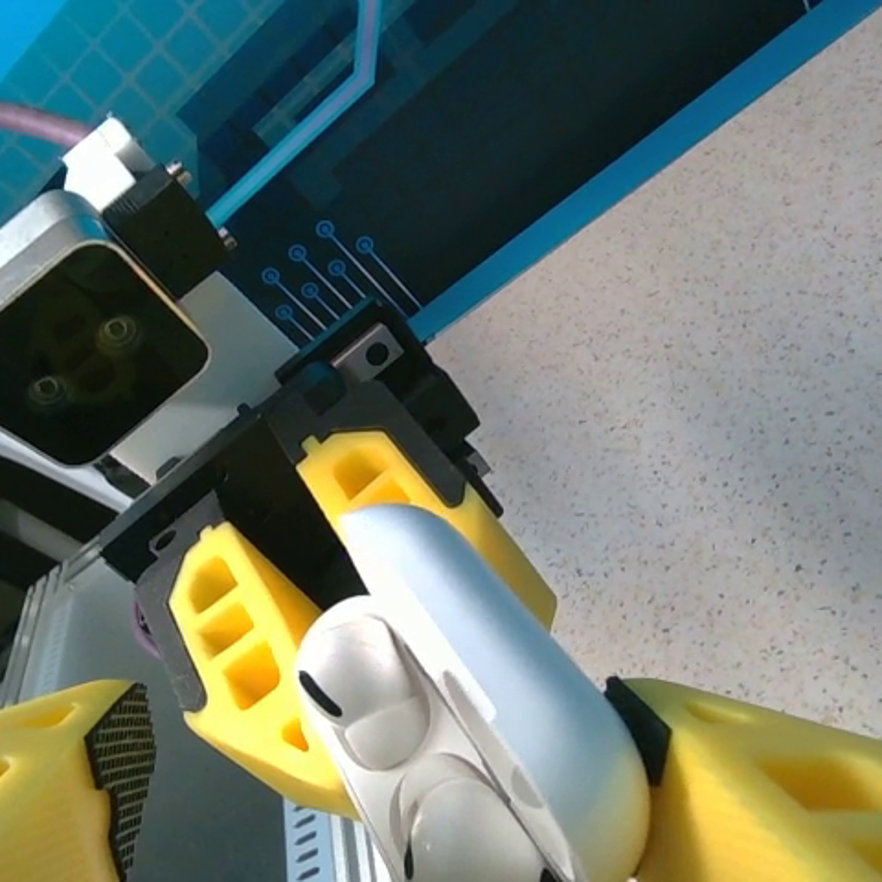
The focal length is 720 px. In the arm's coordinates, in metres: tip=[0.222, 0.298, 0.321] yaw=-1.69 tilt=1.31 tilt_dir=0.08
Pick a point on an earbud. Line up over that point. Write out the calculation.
Earbud: at (357, 684)
Where the gripper would land: (403, 732)
Offset right in the picture ~ -0.005 m
Offset up in the picture ~ 0.006 m
Picture right, in the arm's axes = (cos(yaw), sin(yaw)) = (cos(-1.69), sin(-1.69)) = (-0.119, -0.993)
Picture up, in the arm's axes = (-sin(yaw), cos(yaw)) = (0.993, -0.119)
Move = offset right * picture right + offset up * picture up = -0.005 * (-0.119, -0.993) + 0.006 * (0.993, -0.119) = (0.007, 0.004) m
New position = tip + move = (0.222, 0.298) + (0.007, 0.004) = (0.229, 0.302) m
Length of the move = sqrt(0.007**2 + 0.004**2) = 0.008 m
Lined up already (within 0.02 m)? 0.008 < 0.02, so yes
